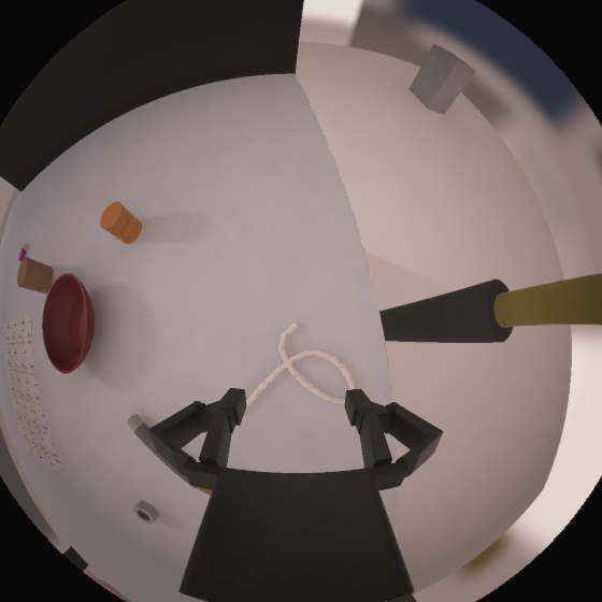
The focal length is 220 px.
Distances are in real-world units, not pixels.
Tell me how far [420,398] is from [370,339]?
116.6cm

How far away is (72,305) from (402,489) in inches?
68.87

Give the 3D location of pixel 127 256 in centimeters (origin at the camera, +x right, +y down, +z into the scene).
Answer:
(-20.3, -5.2, 19.3)

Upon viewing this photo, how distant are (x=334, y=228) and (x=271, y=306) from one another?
106 mm

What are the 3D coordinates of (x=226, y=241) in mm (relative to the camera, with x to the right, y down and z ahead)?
(-76, -61, 206)

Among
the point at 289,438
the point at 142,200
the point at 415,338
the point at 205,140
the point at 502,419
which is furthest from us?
the point at 502,419

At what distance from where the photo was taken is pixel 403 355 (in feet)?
3.489

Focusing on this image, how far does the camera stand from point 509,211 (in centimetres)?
141.7

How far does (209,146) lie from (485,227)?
6.753 ft

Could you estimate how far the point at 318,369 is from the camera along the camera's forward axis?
0.196 metres

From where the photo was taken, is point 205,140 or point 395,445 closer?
point 395,445

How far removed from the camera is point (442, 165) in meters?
1.356

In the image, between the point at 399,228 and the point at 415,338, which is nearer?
the point at 415,338

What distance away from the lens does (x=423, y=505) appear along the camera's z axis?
0.909 meters

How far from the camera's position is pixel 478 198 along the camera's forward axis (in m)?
1.355

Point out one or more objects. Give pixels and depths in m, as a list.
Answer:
- cylinder [120, 223]: 0.161 m
- bowl [68, 324]: 0.166 m

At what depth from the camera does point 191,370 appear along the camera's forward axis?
184mm

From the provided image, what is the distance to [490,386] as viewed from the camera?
1.093m
